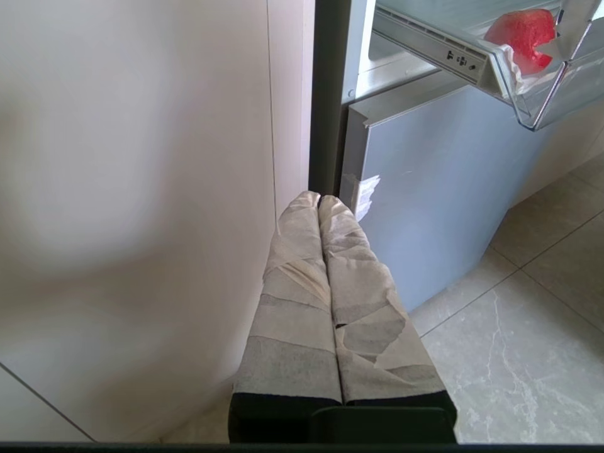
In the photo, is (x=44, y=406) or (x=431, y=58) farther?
(x=44, y=406)

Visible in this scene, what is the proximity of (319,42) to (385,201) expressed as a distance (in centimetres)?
27.8

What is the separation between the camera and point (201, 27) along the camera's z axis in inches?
16.07

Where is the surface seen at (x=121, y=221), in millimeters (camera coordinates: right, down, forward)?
(-220, -6, 489)

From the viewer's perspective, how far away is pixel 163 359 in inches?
28.97

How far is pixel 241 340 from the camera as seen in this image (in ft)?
2.848

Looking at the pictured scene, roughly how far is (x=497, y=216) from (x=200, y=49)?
36.86 inches

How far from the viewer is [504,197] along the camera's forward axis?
41.07 inches

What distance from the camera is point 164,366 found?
0.748 m

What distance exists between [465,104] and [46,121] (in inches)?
22.49

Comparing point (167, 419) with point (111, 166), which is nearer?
point (111, 166)

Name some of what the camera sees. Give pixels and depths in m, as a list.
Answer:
- red fruit (524,34): 0.461 m

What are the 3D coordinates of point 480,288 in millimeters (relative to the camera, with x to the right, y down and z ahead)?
(548, 192, 1293)

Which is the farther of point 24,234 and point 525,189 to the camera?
point 525,189

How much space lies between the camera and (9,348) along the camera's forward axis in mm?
500

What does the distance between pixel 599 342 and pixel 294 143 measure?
43.99 inches

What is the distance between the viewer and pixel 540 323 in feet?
3.991

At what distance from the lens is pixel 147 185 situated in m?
0.482
